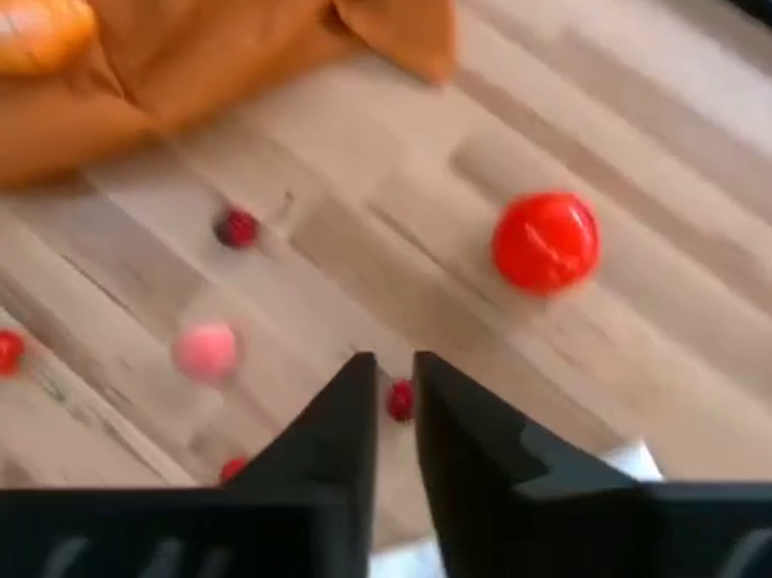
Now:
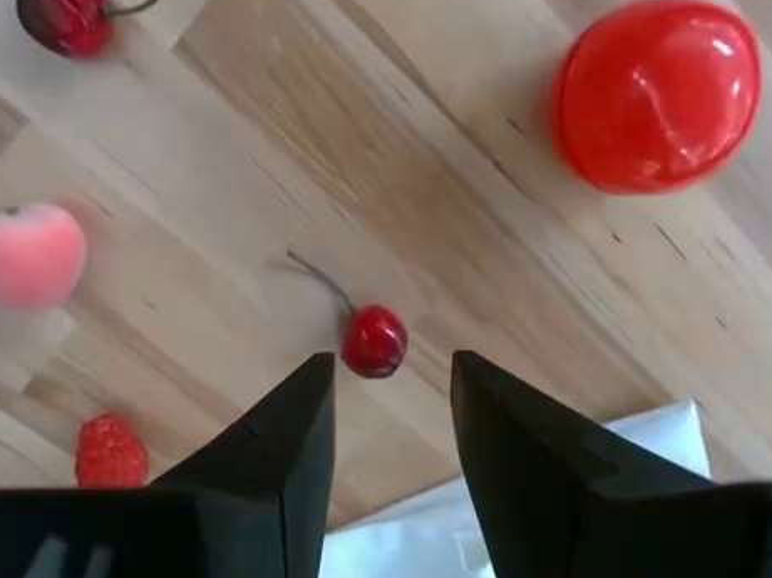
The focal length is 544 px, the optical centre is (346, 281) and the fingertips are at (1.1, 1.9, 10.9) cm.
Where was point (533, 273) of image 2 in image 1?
[510, 359]
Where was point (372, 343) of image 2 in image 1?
[405, 403]
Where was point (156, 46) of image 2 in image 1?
[278, 241]
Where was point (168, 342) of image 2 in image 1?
[276, 411]
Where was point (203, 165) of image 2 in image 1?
[302, 301]
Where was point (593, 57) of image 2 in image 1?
[505, 223]
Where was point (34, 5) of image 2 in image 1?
[220, 225]
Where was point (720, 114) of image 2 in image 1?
[579, 241]
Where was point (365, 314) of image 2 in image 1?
[400, 384]
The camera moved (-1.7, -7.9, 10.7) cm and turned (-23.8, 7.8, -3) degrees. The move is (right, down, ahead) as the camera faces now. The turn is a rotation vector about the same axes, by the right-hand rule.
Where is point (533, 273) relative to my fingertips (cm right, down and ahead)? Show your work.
Same point in image 1: (510, 359)
Lens distortion: small
With the camera's turn undone = (510, 359) rotated by (23.8, -7.8, 3) degrees = (436, 136)
Parallax in y = 136 - 273 = -137 px
Pixels from centre = 136 - 281 = -145 px
Depth = (focal length * move down - pixels from centre * move ahead) / parallax = (544 * (-7.9) - (-145) * 10.7) / (-137) = (-4297.6 - (-1551.5)) / (-137) = -2746.1 / (-137) = 20.0 cm
Right of the camera = (x - centre x) * depth / focal length = (533 - 346) * 20.0 / 544 = 6.9 cm
Down from the camera = (y - centre y) * depth / focal length = (273 - 281) * 20.0 / 544 = -0.3 cm
Offset = (right, down, depth) - fingertips = (6.9, -0.3, 20.0) - (1.1, 1.9, 10.9) = (5.8, -2.2, 9.1) cm
Would the fingertips close on that exact spot? no
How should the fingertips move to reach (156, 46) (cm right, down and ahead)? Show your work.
Same point in image 1: (278, 241)
Lens distortion: small
With the camera's turn undone = (278, 241) rotated by (23.8, -7.8, 3) degrees = (195, -20)
Parallax in y = -20 - 46 = -66 px
Pixels from centre = -20 - 281 = -301 px
Depth = (focal length * move down - pixels from centre * move ahead) / parallax = (544 * (-7.9) - (-301) * 10.7) / (-66) = (-4297.6 - (-3220.7)) / (-66) = -1076.9 / (-66) = 16.3 cm
Right of the camera = (x - centre x) * depth / focal length = (156 - 346) * 16.3 / 544 = -5.7 cm
Down from the camera = (y - centre y) * depth / focal length = (46 - 281) * 16.3 / 544 = -7.0 cm
Offset = (right, down, depth) - fingertips = (-5.7, -7.0, 16.3) - (1.1, 1.9, 10.9) = (-6.8, -8.9, 5.4) cm
Would the fingertips close on that exact spot? no
